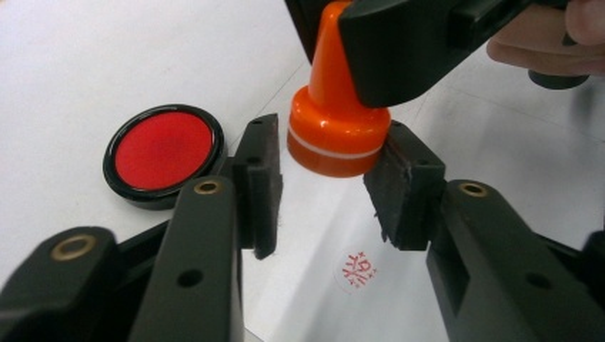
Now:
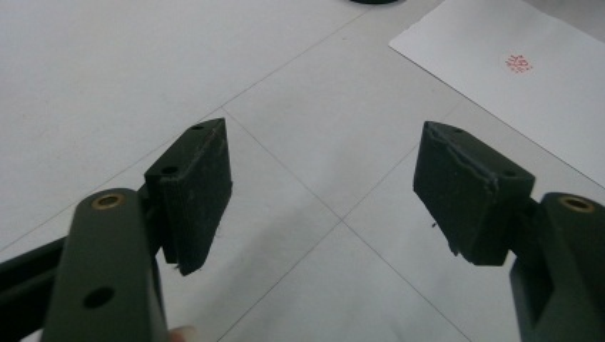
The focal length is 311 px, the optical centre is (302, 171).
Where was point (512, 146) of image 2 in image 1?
out of view
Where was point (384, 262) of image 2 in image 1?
out of view
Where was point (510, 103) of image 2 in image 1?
out of view
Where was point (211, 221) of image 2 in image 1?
on the gripper
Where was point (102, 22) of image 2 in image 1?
out of view
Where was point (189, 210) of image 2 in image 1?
on the gripper
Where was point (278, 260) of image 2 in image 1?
out of view
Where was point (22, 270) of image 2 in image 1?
on the gripper
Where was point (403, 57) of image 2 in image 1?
hidden
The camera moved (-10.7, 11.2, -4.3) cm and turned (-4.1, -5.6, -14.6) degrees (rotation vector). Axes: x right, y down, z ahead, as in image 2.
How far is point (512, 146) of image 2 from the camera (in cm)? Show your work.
Match in image 1: out of view, so can't triangulate
Depth ≈ 16.5 cm
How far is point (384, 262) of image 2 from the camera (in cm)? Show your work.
Match in image 1: out of view, so can't triangulate
Depth ≈ 13.4 cm
